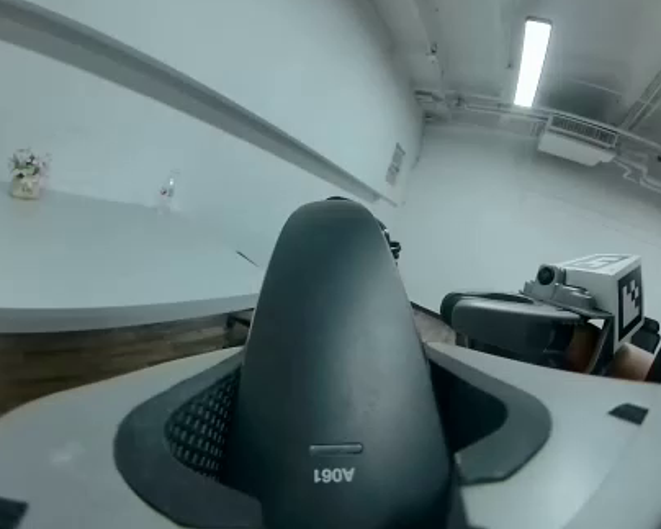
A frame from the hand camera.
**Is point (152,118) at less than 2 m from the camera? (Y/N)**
Y.

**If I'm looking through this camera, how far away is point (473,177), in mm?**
3214 mm.

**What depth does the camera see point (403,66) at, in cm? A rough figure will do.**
230 cm.

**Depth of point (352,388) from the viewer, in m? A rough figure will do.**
0.08 m.

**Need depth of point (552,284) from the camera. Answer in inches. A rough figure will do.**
7 in.

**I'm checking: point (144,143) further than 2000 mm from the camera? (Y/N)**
N.

